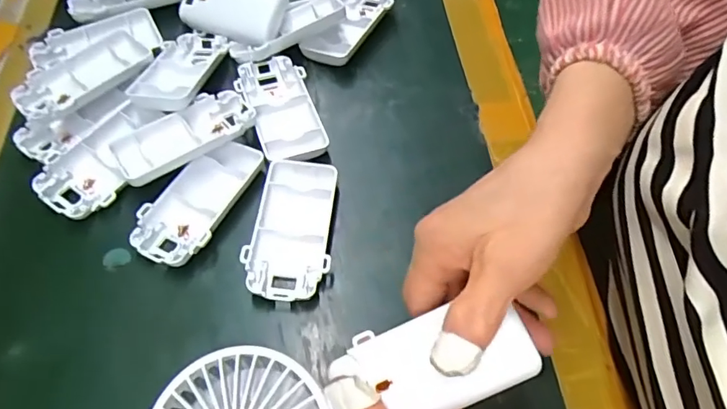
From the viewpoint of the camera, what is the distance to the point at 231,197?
0.323 meters

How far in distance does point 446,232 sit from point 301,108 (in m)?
0.183

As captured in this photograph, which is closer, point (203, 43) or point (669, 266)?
point (669, 266)

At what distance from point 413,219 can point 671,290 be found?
15.7cm

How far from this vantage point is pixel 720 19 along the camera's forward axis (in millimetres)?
266

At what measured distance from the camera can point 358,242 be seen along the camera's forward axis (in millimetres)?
319

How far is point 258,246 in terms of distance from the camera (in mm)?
300

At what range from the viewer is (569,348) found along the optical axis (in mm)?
282

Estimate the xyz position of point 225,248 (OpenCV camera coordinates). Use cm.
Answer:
(-8.9, 2.9, 31.8)

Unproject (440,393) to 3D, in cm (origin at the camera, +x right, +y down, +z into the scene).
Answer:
(3.4, 8.3, 21.8)

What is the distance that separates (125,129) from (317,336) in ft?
0.662

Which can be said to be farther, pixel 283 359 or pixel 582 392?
pixel 582 392

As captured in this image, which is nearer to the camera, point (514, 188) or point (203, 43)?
point (514, 188)

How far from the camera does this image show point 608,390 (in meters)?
0.271

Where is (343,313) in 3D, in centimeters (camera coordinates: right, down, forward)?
(-1.1, 6.4, 29.0)

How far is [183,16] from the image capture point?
41.2cm

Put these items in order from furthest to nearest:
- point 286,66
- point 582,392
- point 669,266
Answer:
point 286,66
point 582,392
point 669,266

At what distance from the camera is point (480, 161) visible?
35.0 cm

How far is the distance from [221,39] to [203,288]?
0.206 metres

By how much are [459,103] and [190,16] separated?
0.232 metres

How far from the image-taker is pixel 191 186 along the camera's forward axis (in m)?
0.327

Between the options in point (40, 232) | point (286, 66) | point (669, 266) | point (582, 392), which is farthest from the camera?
point (286, 66)
